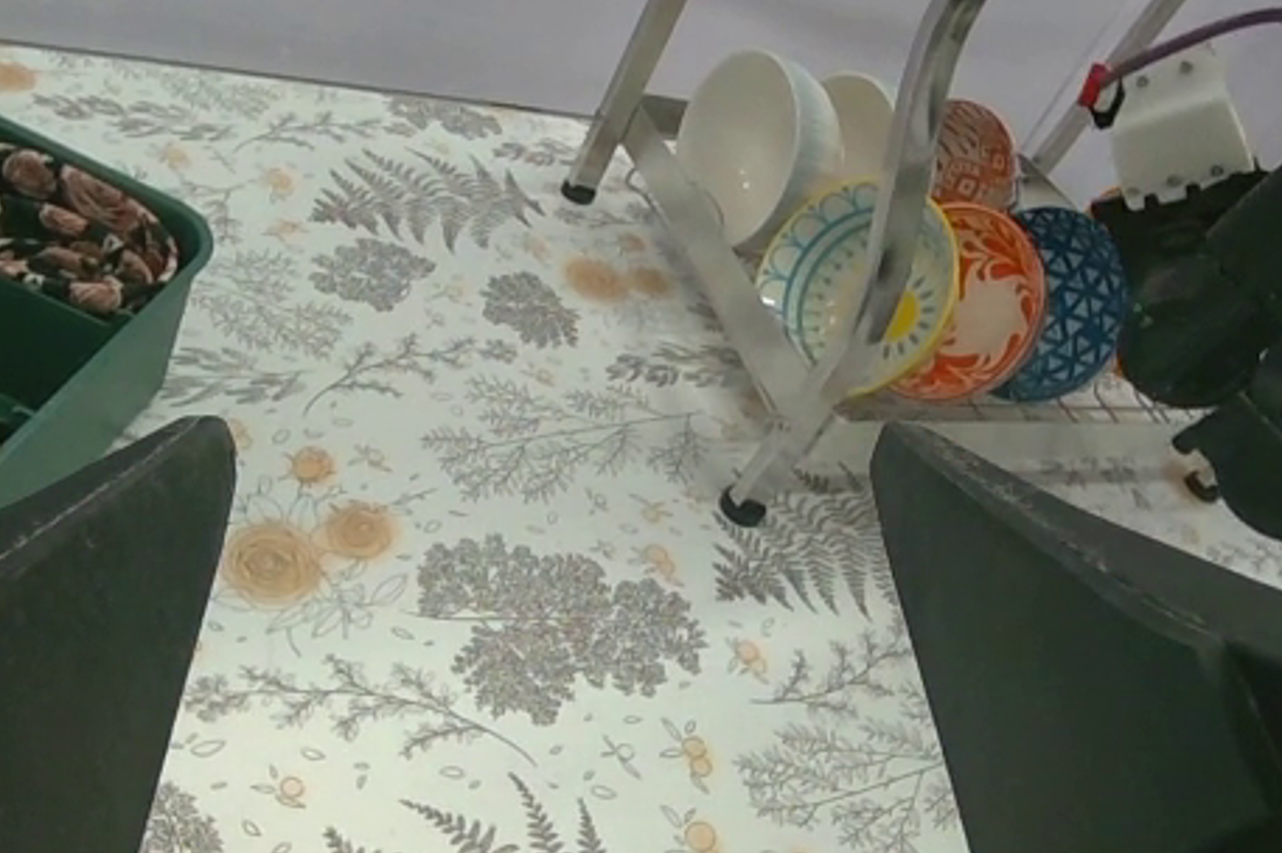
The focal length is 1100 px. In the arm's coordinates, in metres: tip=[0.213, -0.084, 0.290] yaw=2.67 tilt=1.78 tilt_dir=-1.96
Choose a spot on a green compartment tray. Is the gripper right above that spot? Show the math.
Green compartment tray: at (18, 374)
Spot straight below the gripper: below the picture
Offset right in the picture ≈ -0.138 m
Offset up in the picture ≈ 0.227 m
Picture right, in the arm's axes = (cos(yaw), sin(yaw)) = (cos(2.67), sin(2.67)) = (-0.891, 0.454)
Picture up, in the arm's axes = (-sin(yaw), cos(yaw)) = (-0.454, -0.891)
Move = offset right × picture right + offset up × picture up = -0.138 × (-0.891, 0.454) + 0.227 × (-0.454, -0.891) = (0.020, -0.265) m
Goal = tip + move = (0.213, -0.084) + (0.020, -0.265) = (0.233, -0.349) m
Length of the move = √(0.020² + (-0.265)²) = 0.266 m
Lined up (within 0.02 m)? 0.266 ≥ 0.02, so no
